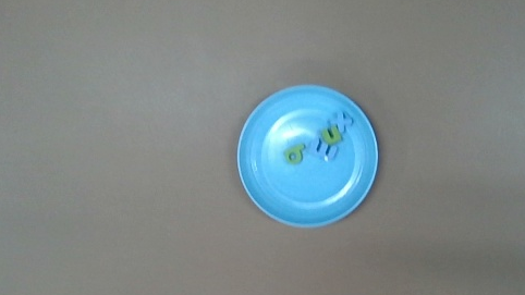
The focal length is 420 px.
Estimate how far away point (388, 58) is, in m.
0.585
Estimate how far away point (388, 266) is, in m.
0.636
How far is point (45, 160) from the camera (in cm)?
67.8
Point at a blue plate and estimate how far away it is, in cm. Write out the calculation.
Location: (302, 196)
Edges: (237, 156), (378, 156)
Size in pixels = 378 - 237 = 141 px
Physical size ≈ 20.0 cm
Depth = focal length * physical size / size in pixels = 420 * 20.0 / 141 = 59.6 cm
